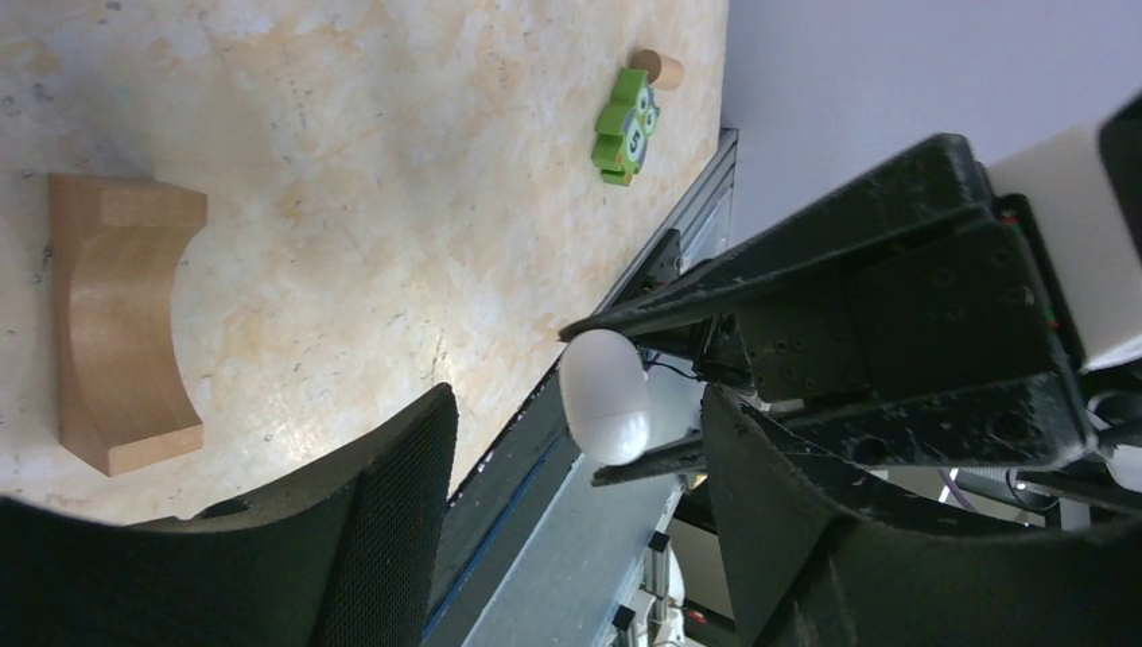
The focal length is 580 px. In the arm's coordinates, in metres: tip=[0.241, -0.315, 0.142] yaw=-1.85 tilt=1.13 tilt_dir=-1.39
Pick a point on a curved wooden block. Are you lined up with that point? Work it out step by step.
Curved wooden block: pixel (124, 221)
Where the gripper would land, going straight down: (258, 302)
Gap right in the image ≈ -0.043 m
Gap up in the image ≈ 0.044 m
Image right, in the arm's axes = (cos(yaw), sin(yaw)) = (cos(-1.85), sin(-1.85)) = (-0.276, -0.961)
Image up, in the arm's axes = (-sin(yaw), cos(yaw)) = (0.961, -0.276)
Move = gap right · image right + gap up · image up = -0.043 · (-0.276, -0.961) + 0.044 · (0.961, -0.276) = (0.054, 0.029) m
New position = tip + move = (0.241, -0.315) + (0.054, 0.029) = (0.295, -0.286) m
Length of the move = √(0.054² + 0.029²) = 0.061 m
Lined up (within 0.02 m)? 0.061 ≥ 0.02, so no
